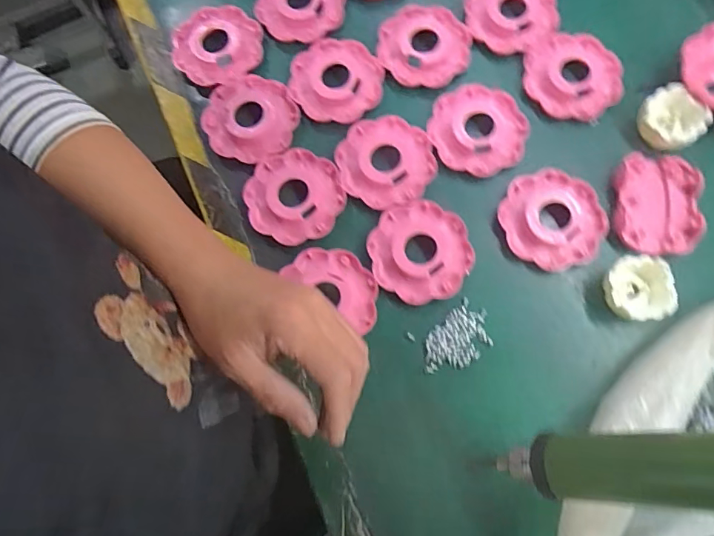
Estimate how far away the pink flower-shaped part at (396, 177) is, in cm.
43.0
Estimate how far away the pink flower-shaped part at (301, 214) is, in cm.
42.7
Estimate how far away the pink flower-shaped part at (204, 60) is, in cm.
46.3
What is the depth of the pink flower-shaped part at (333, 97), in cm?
45.6
